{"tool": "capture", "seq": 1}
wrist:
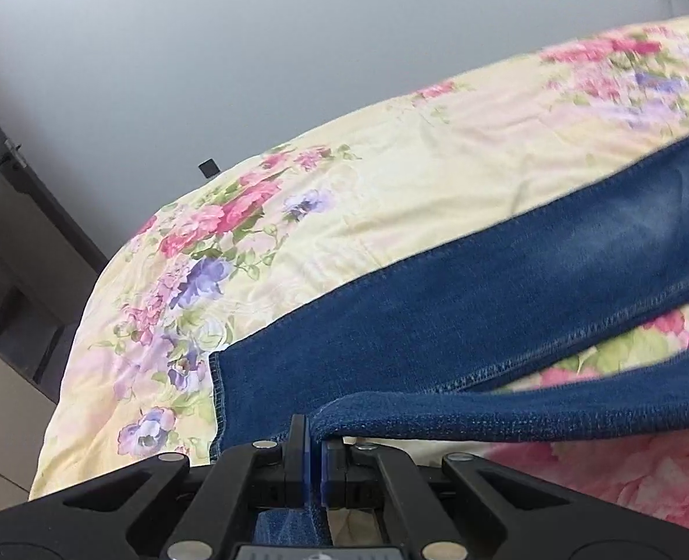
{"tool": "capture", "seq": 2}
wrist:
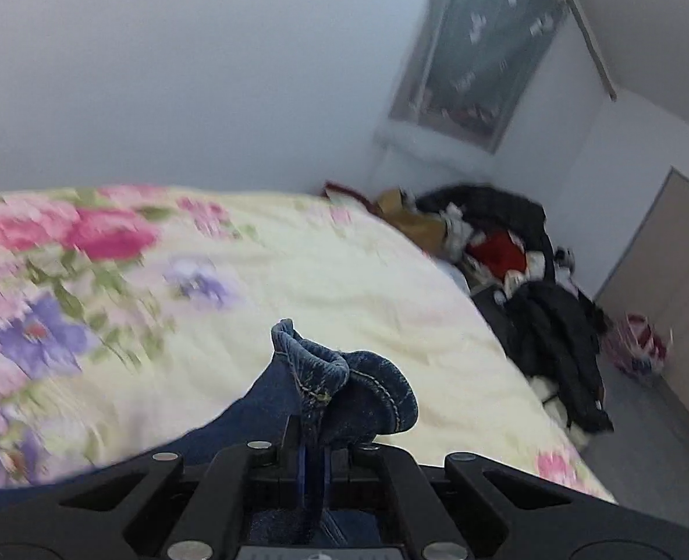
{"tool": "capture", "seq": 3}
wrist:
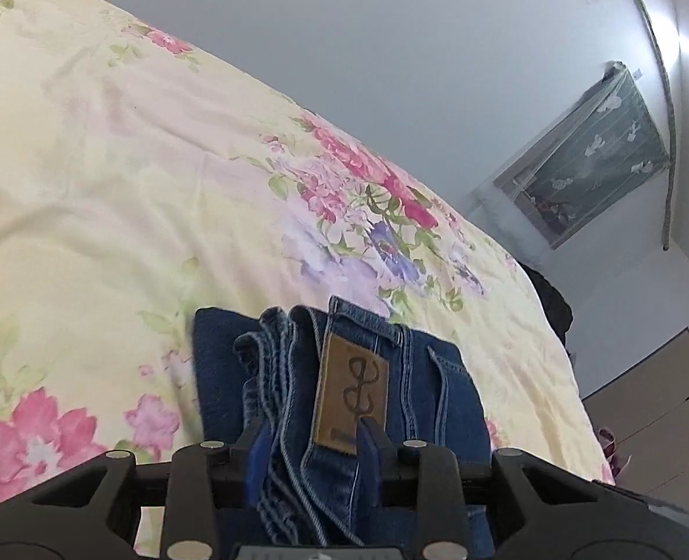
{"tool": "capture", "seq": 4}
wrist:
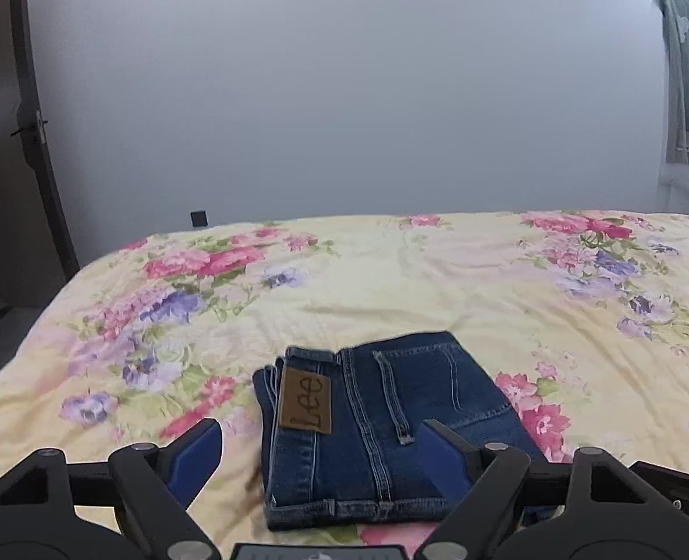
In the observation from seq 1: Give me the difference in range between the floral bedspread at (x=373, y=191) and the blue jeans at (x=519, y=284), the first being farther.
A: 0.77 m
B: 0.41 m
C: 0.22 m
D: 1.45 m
C
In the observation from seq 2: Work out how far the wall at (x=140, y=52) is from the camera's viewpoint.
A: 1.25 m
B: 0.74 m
A
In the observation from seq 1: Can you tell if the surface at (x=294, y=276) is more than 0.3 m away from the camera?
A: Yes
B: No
A
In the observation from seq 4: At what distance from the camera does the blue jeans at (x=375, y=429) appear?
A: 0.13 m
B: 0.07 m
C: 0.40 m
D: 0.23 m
C
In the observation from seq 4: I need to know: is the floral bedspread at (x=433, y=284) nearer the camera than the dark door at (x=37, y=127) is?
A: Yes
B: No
A
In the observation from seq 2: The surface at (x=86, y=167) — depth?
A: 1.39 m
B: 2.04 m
A
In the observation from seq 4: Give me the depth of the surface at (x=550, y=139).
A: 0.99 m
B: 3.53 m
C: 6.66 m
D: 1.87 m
D
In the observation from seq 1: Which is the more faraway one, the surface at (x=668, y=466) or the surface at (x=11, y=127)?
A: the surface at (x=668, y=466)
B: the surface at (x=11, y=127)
B
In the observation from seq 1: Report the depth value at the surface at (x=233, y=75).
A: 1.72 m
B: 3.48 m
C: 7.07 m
A
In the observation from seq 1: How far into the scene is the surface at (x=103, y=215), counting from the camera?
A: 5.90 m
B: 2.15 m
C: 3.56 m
B
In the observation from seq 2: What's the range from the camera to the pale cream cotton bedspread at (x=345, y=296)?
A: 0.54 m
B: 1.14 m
A
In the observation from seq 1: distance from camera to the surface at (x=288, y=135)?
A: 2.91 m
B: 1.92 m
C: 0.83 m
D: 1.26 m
B
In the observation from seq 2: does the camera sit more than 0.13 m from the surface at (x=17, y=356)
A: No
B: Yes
B
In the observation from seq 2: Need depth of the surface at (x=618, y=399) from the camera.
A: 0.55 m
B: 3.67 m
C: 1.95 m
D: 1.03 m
C
